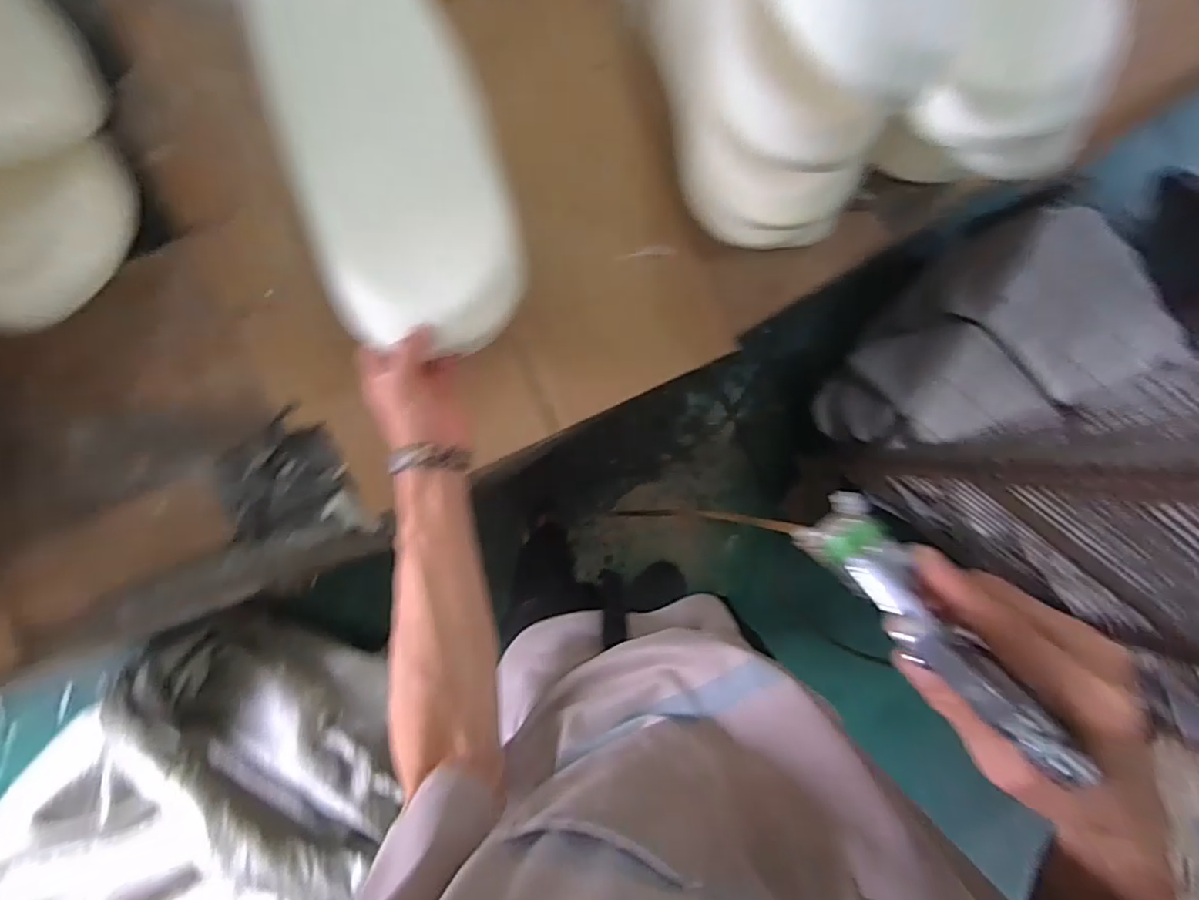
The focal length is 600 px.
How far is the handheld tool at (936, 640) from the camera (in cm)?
26.2
